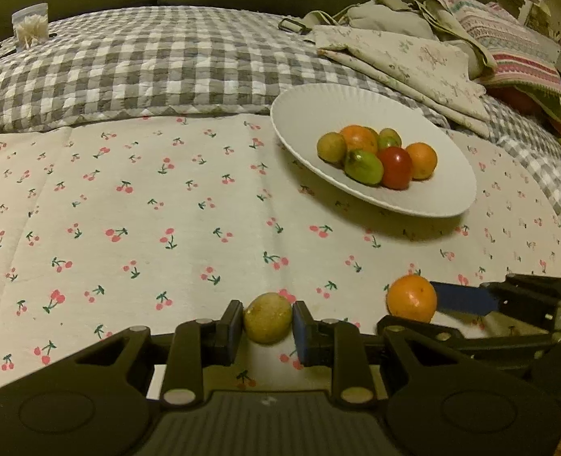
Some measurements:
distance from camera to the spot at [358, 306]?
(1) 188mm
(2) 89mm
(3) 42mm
(1)
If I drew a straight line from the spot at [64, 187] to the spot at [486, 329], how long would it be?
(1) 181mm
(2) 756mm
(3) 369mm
(3)
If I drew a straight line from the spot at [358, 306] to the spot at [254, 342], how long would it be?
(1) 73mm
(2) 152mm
(1)
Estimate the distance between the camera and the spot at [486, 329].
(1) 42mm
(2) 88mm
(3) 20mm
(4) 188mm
(4)
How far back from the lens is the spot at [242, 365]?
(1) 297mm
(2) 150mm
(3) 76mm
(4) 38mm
(2)
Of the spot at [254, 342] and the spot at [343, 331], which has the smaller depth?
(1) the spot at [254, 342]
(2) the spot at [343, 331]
(2)
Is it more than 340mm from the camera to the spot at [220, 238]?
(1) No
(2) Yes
(1)
